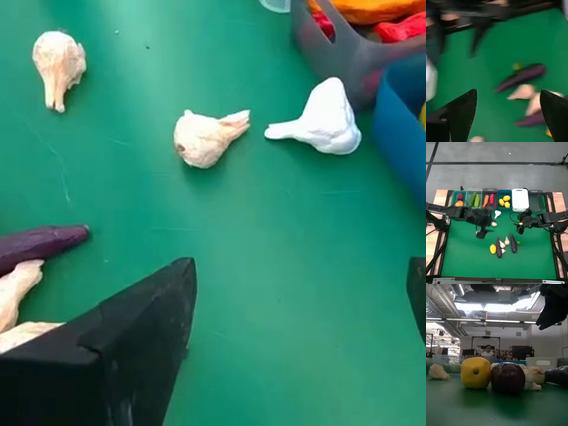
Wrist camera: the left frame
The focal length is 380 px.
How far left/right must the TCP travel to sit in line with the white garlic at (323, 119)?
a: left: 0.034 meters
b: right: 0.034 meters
b
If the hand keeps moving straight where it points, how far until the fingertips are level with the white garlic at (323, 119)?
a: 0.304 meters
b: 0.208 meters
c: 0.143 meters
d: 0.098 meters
b
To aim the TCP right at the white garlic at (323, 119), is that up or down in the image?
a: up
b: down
a
